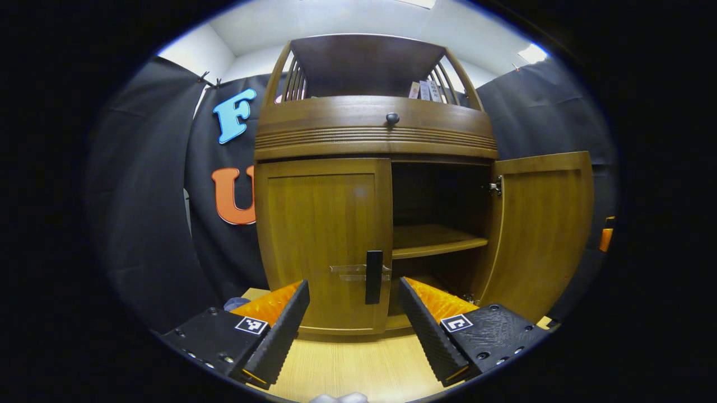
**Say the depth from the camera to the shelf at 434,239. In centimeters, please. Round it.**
About 41 centimeters

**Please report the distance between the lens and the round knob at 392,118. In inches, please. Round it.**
About 12 inches

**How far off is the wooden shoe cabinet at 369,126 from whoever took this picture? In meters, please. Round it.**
About 0.30 meters

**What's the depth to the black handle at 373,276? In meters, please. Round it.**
About 0.31 meters

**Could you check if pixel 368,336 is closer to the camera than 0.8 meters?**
Yes

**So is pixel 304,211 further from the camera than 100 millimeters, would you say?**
Yes

